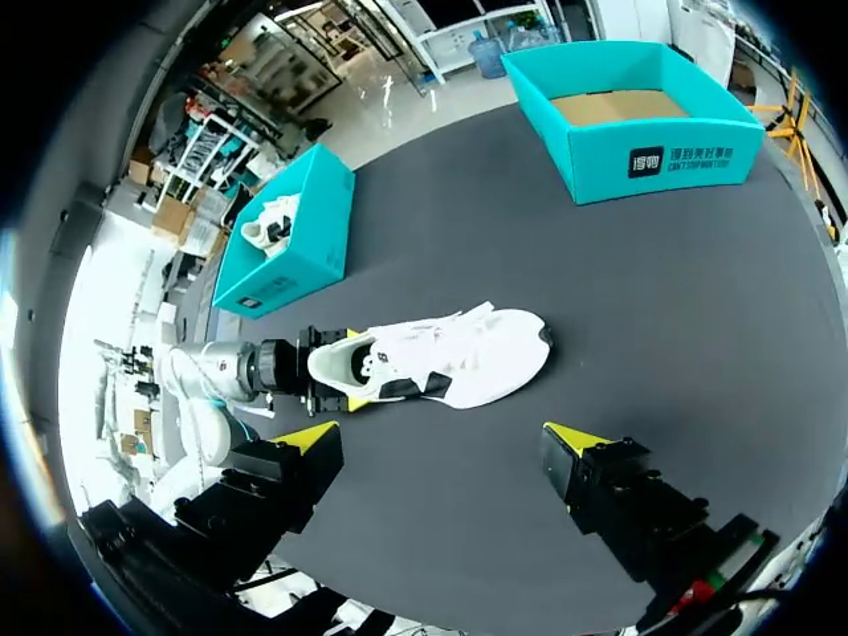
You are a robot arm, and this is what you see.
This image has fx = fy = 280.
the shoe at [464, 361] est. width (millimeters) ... 98
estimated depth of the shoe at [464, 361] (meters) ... 0.285
